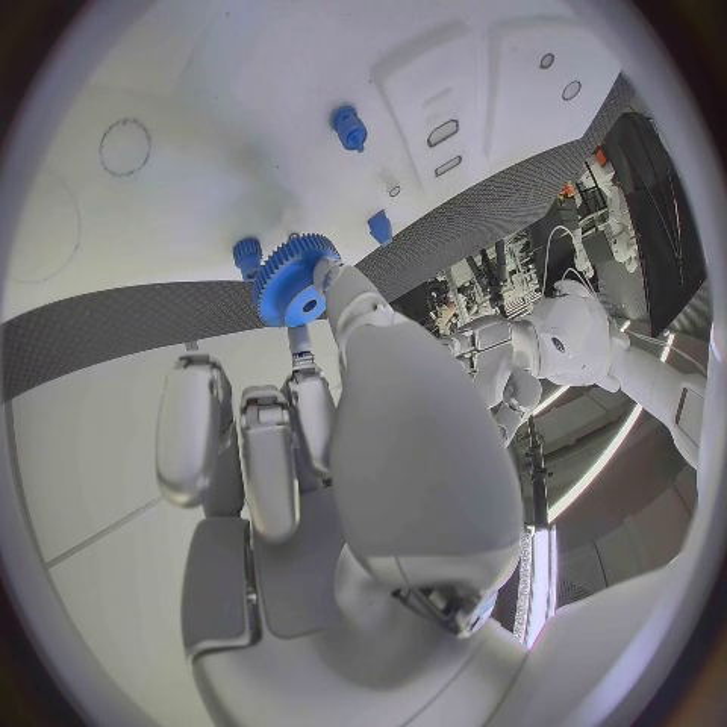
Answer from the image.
[INFO] range to point (499, 308): 23 in
[INFO] lens-to-point (274, 180) distance: 4 in
[INFO] point (446, 247) distance to camera: 15 in
[INFO] camera depth of point (324, 138): 3 in
[INFO] point (365, 196) z distance from camera: 6 in
[INFO] range to point (496, 176): 7 in
